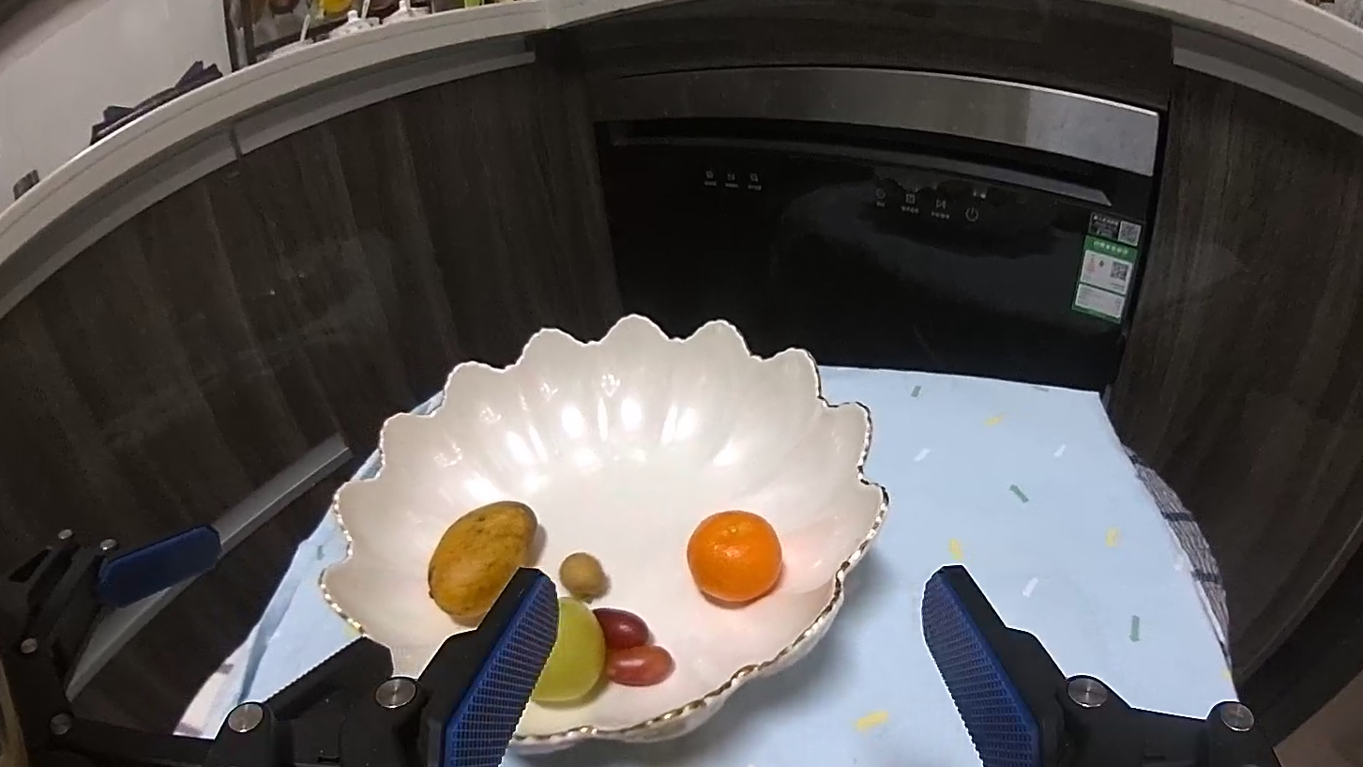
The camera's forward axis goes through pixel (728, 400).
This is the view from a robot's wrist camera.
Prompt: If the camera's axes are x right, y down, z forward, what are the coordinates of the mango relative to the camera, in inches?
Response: (-4.9, 2.6, 10.1)

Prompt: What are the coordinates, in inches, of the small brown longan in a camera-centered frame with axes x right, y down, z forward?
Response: (-3.0, 3.1, 10.6)

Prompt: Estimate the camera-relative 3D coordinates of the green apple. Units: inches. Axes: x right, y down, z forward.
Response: (-2.6, 3.7, 8.3)

